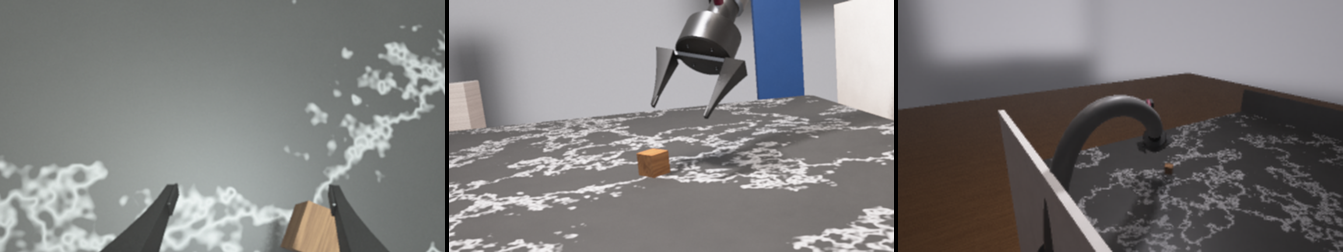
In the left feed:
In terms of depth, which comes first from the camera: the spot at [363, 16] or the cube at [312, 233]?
cube at [312, 233]

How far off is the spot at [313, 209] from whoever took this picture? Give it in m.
0.24

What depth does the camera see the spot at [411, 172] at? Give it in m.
0.28

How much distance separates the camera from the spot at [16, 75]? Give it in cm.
28

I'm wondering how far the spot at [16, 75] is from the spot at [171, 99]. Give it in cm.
10

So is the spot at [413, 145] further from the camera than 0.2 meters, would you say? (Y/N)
Y.

